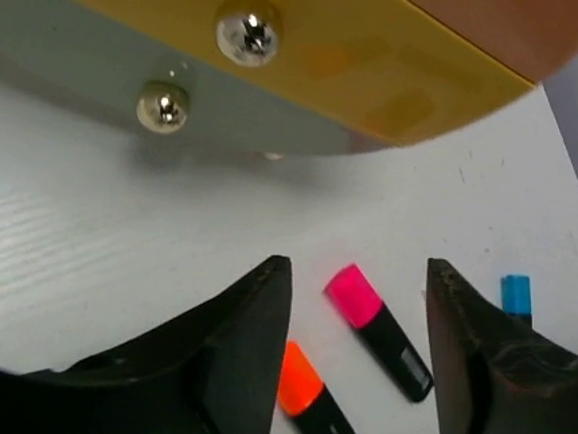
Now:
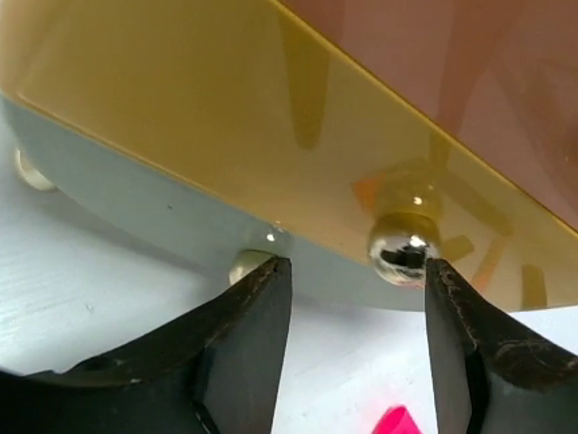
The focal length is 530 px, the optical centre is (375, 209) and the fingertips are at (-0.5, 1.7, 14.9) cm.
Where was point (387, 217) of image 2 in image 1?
[224, 2]
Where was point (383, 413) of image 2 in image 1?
[335, 271]
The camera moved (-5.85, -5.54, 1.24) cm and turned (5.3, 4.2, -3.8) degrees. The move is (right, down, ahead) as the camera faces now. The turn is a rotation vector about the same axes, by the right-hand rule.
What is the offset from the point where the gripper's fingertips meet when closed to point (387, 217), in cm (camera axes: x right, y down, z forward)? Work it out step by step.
In image 1: (224, 2)
Lens distortion: small
Corrected for the turn = (224, 2) rotated by (-5.3, -4.2, 3.8) degrees = (199, 42)
Disparity in x = 199 − 387 = -188 px
Pixels from centre = 199 − 375 = -176 px
Depth = (focal length × move right − pixels from centre × move ahead) ÷ disparity = (530 × (-5.85) − (-176) × 1.24) ÷ (-188) = (-3100.5 − (-218.24)) ÷ (-188) = -2882.26 ÷ (-188) = 15.3 cm
Right of the camera = (x − centre x) × depth ÷ focal length = (387 − 375) × 15.3 ÷ 530 = 0.3 cm
Down from the camera = (y − centre y) × depth ÷ focal length = (217 − 209) × 15.3 ÷ 530 = 0.2 cm
From the fingertips = (right, down, depth) − fingertips = (0.3, 0.2, 15.3) − (-0.5, 1.7, 14.9) = (0.8, -1.5, 0.4) cm
Between the fingers? maybe
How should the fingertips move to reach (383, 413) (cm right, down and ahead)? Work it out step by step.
In image 1: (335, 271)
Lens distortion: small
Corrected for the turn = (335, 271) rotated by (-5.3, -4.2, 3.8) degrees = (289, 318)
Disparity in y = 318 − 413 = -95 px
Pixels from centre = 318 − 209 = 109 px
Depth = (focal length × move down − pixels from centre × move ahead) ÷ disparity = (530 × (-5.54) − 109 × 1.24) ÷ (-95) = (-2936.2 − 135.16) ÷ (-95) = -3071.36 ÷ (-95) = 32.3 cm
Right of the camera = (x − centre x) × depth ÷ focal length = (383 − 375) × 32.3 ÷ 530 = 0.5 cm
Down from the camera = (y − centre y) × depth ÷ focal length = (413 − 209) × 32.3 ÷ 530 = 12.4 cm
From the fingertips = (right, down, depth) − fingertips = (0.5, 12.4, 32.3) − (-0.5, 1.7, 14.9) = (1.0, 10.7, 17.4) cm
Between the fingers? no
